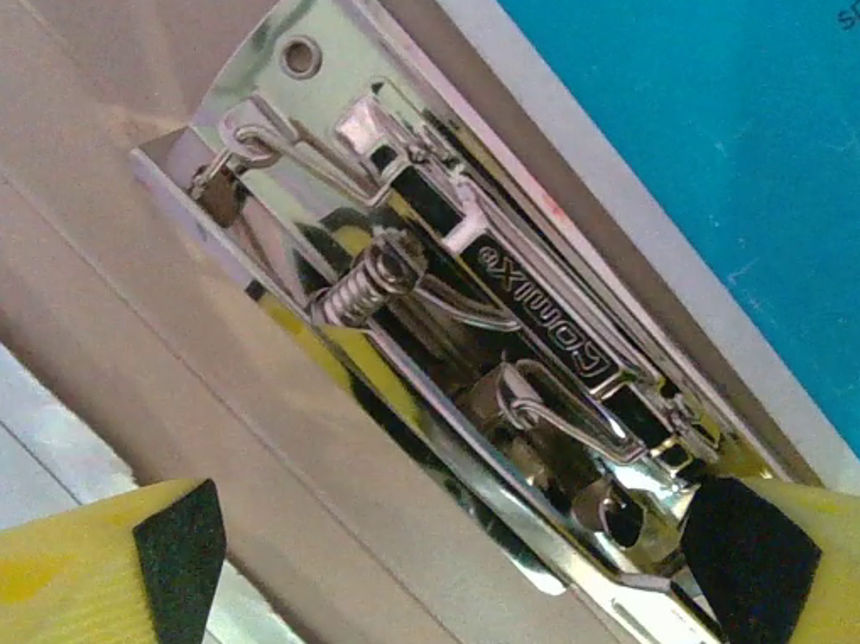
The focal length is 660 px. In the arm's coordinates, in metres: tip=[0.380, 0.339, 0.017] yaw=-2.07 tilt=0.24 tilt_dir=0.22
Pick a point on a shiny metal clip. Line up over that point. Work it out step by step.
Shiny metal clip: pixel (457, 316)
Where the gripper would land: (473, 507)
Error right in the image ≈ -0.002 m
Error up in the image ≈ 0.029 m
Image right, in the arm's axes = (cos(yaw), sin(yaw)) = (cos(-2.07), sin(-2.07)) = (-0.479, -0.878)
Image up, in the arm's axes = (-sin(yaw), cos(yaw)) = (0.878, -0.479)
Move = error right * image right + error up * image up = -0.002 * (-0.479, -0.878) + 0.029 * (0.878, -0.479) = (0.026, -0.012) m
Goal = tip + move = (0.380, 0.339) + (0.026, -0.012) = (0.406, 0.327) m
Distance to move = sqrt(0.026^2 + (-0.012)^2) = 0.029 m
Lined up before moving (within 0.02 m)? 0.029 >= 0.02, so no
